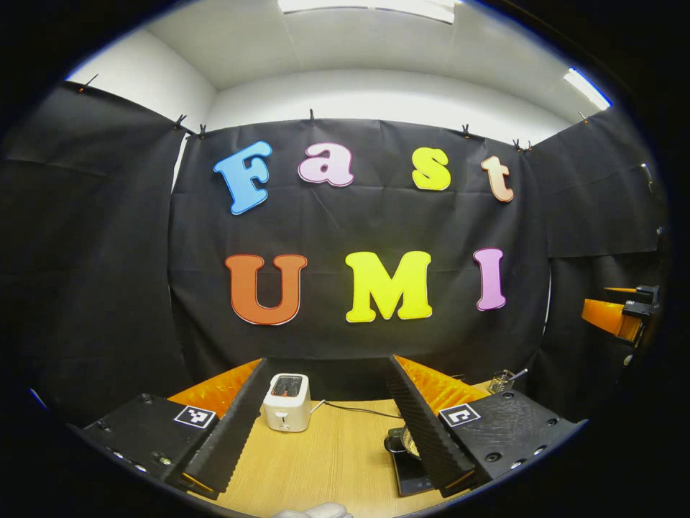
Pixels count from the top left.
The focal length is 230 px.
[INFO] depth reading for point (367, 431): 19.7 inches
[INFO] point-to-point distance the white toaster near (286, 403)–point (474, 283): 33.5 inches
[INFO] distance camera to the utensil holder near (502, 381): 23.1 inches
[INFO] point (333, 170)–the utensil holder near (502, 381) distance: 45.9 inches
[INFO] real distance point (199, 178) to point (164, 151): 9.3 inches
